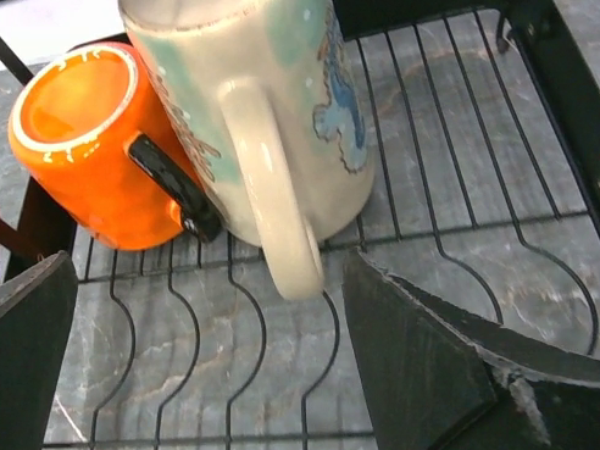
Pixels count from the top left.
So how far away from us is the surface at (201,0) in this picture?
=> About 6.9 in
Please estimate how far the surface at (83,259) lies from the surface at (567,272).
=> About 10.6 in
The surface at (83,259) or the surface at (567,272): which one is farther away from the camera?
=> The surface at (83,259)
What distance is the surface at (201,183) from the camera at?
=> About 10.3 in
Distance from the surface at (121,375) to the surface at (201,0)?
=> About 8.3 in
